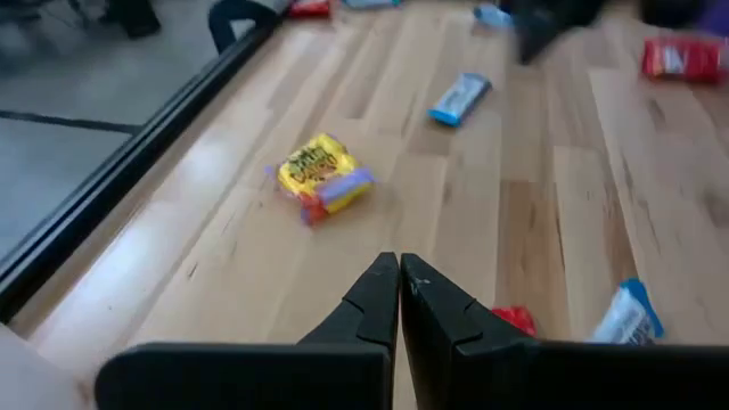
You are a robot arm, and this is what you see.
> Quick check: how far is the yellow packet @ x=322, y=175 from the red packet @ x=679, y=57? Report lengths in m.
0.395 metres
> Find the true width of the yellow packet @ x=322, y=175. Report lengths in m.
0.060 metres
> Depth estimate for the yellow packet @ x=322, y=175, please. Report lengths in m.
0.297 metres
